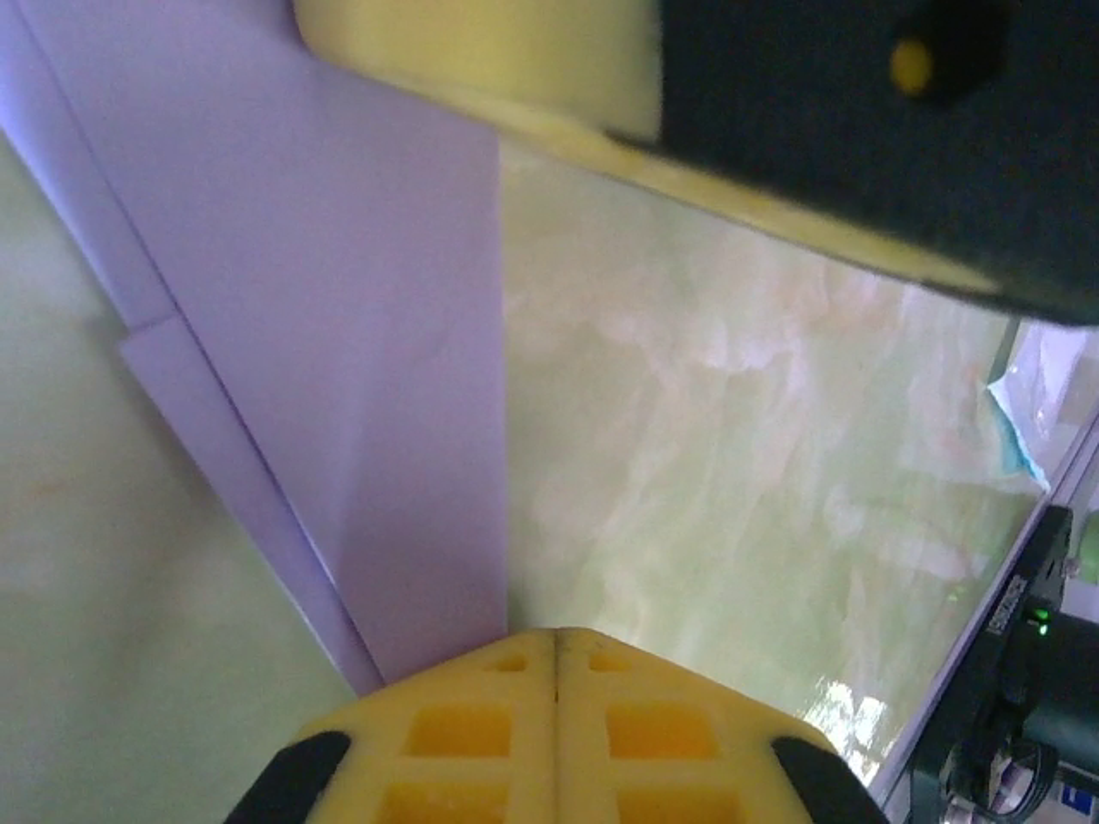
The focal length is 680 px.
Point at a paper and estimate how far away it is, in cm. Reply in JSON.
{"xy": [249, 193], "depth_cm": 6.0}
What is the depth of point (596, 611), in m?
0.105
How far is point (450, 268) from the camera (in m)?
0.076
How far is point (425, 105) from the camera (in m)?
0.070
